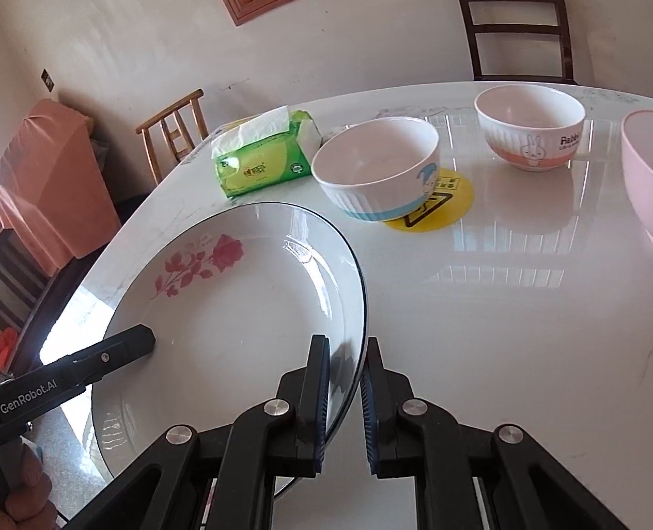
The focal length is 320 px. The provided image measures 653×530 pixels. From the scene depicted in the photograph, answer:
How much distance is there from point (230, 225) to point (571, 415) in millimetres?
237

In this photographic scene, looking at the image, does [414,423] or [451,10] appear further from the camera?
[451,10]

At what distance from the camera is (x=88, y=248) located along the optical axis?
1717 mm

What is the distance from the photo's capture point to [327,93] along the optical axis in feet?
3.676

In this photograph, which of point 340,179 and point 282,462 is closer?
point 282,462

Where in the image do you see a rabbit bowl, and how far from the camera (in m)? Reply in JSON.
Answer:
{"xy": [531, 131], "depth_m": 0.206}

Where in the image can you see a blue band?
(376,215)

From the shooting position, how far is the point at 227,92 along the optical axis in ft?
4.135

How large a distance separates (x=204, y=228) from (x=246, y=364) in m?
0.093

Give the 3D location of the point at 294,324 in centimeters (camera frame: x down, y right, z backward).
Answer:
(2.9, -1.6, -15.2)

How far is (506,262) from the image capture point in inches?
8.30

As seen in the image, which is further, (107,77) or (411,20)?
(107,77)

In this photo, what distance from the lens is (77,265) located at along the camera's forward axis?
5.529 feet

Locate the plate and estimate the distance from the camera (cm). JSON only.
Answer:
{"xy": [239, 306], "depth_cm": 17.3}

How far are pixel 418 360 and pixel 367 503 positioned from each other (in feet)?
0.318

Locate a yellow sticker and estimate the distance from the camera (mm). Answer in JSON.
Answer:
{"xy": [446, 208], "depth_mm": 270}

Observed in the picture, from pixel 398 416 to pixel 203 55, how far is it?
5.079 feet

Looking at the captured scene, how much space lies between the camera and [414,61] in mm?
896

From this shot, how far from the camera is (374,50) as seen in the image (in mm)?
915

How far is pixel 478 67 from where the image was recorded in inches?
30.72

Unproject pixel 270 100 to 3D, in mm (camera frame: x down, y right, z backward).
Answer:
(-709, -246, -1228)
